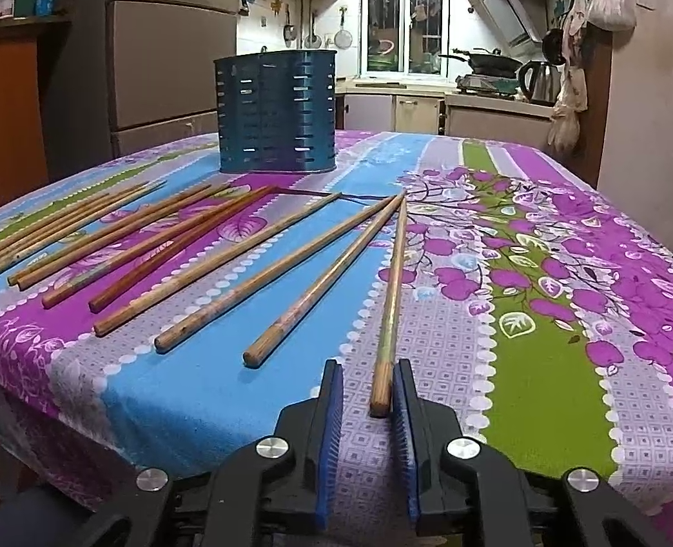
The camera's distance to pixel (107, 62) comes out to 76.2 cm.
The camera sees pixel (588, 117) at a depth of 113.7 cm.
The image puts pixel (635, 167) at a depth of 110.2 cm.
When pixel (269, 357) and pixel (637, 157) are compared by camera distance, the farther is pixel (637, 157).
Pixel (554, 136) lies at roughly 124.7 cm from the camera.
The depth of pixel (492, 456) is 6.9 cm.
